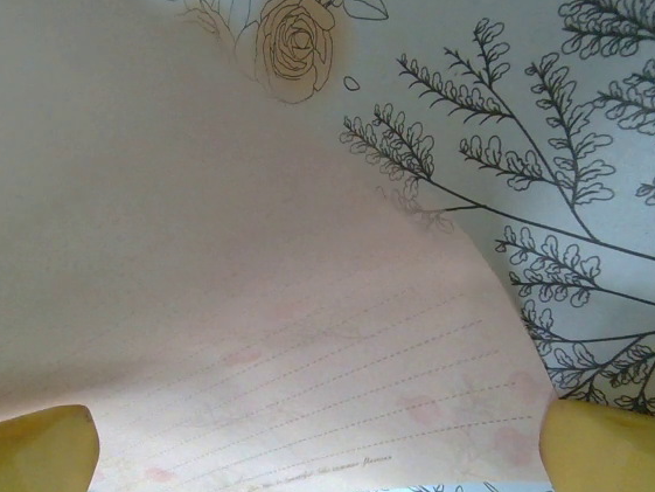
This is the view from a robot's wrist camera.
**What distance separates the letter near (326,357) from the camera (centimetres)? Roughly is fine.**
around 13 cm

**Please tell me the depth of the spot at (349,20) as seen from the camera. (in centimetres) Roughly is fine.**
around 10 cm

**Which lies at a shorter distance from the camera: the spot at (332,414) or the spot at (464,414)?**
the spot at (464,414)

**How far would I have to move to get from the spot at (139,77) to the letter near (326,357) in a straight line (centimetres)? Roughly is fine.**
around 12 cm

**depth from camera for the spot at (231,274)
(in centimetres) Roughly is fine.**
around 15 cm

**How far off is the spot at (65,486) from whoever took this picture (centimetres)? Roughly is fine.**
around 8 cm

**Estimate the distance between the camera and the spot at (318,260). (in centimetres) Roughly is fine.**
around 12 cm

